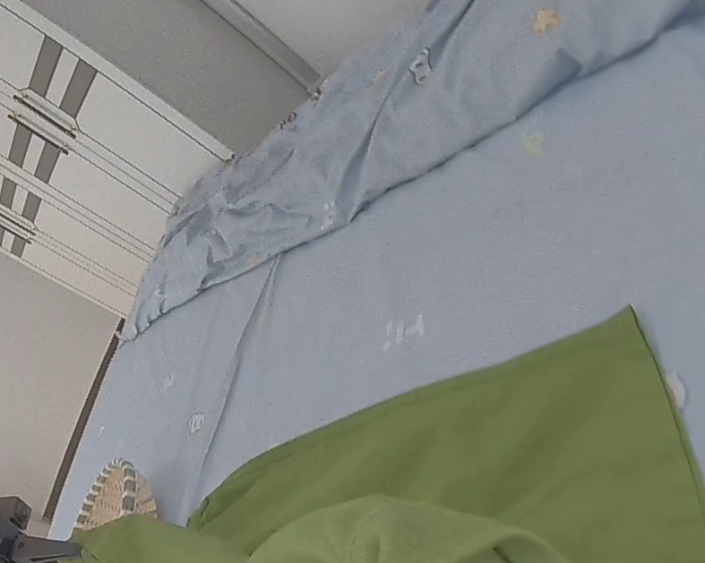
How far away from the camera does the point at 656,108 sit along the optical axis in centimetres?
34.6

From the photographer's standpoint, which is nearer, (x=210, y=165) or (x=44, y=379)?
(x=210, y=165)

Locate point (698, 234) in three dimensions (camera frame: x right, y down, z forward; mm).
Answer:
(229, -37, 266)

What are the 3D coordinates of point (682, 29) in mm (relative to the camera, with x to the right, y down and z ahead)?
(315, -254, 367)

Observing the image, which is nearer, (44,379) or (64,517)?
(64,517)

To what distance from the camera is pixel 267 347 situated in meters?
0.614

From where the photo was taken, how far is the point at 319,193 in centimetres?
67.4

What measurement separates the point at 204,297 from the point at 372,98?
52.8 cm

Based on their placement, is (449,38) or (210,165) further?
(210,165)

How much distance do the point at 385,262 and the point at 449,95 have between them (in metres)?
0.213

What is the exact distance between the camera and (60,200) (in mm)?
1694

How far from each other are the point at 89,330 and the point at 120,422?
198.3cm

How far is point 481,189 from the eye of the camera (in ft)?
1.523

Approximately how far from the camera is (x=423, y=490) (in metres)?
0.295

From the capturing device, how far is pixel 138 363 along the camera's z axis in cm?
109.3

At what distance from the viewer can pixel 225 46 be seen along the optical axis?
1.479 meters

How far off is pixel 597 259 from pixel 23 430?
3.225m

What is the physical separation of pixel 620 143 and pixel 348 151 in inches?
14.55

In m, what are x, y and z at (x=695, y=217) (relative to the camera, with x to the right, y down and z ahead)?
(0.233, -0.049, 0.273)

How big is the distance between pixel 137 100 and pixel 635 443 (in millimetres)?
1427

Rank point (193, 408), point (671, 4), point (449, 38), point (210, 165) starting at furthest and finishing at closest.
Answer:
1. point (210, 165)
2. point (193, 408)
3. point (449, 38)
4. point (671, 4)

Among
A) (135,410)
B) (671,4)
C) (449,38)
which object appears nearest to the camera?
(671,4)

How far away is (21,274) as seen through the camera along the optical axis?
2418 millimetres
